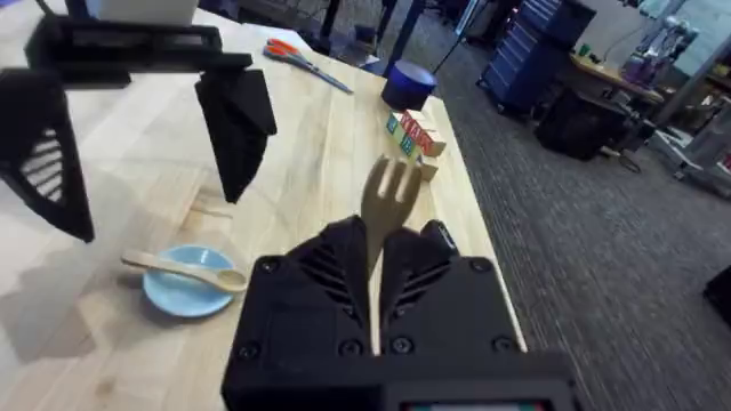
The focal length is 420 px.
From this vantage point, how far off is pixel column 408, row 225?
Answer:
About 0.58 m.
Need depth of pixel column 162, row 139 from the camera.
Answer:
I'd say 0.52 m.
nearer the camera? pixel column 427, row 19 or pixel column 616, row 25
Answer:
Looks like pixel column 616, row 25.
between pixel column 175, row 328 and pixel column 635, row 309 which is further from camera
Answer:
Pixel column 635, row 309 lies farther out.
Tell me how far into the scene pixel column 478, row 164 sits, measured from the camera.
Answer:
That's 2.83 m.
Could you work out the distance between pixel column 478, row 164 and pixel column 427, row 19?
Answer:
Somewhere around 3.44 m.
